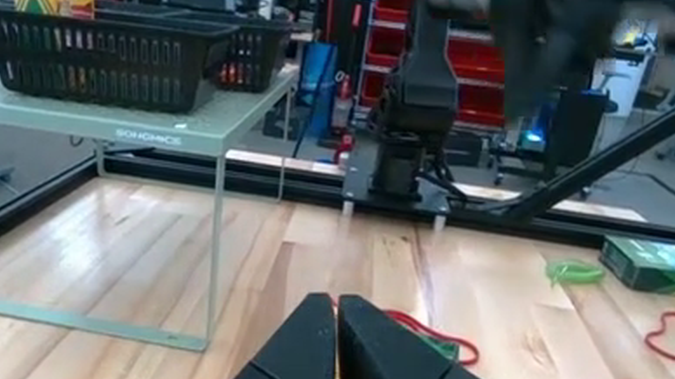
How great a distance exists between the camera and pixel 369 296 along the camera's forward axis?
488mm

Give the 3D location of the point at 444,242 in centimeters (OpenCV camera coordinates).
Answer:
(11.5, 5.9, 62.7)

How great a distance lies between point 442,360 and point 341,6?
3908mm

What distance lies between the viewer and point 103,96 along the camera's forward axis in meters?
0.356

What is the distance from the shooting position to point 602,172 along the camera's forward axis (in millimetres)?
666

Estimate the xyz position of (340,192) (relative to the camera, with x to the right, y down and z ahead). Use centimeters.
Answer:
(0.1, 0.4, 68.0)

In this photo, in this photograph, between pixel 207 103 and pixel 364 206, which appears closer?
pixel 207 103

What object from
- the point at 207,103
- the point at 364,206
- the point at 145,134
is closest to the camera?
the point at 145,134

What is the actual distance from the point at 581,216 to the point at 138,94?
56.4cm

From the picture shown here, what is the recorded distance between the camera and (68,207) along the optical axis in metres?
0.572

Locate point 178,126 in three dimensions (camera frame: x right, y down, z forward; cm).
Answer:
(-9.8, -3.9, 34.0)

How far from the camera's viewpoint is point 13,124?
12.99 inches

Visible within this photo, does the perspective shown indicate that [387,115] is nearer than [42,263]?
No

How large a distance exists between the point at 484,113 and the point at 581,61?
354.1 centimetres

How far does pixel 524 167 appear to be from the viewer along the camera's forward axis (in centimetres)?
367.5

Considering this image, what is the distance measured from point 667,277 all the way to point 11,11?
60.9 centimetres

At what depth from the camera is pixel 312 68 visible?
11.811ft

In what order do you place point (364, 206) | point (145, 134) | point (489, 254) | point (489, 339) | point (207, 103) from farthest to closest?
point (364, 206) → point (489, 254) → point (489, 339) → point (207, 103) → point (145, 134)

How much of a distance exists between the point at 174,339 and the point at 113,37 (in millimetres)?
204

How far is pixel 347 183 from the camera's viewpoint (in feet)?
2.275

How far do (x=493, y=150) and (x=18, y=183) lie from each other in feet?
9.083

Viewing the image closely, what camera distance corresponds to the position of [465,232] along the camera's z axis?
665 mm

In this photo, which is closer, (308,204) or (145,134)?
(145,134)
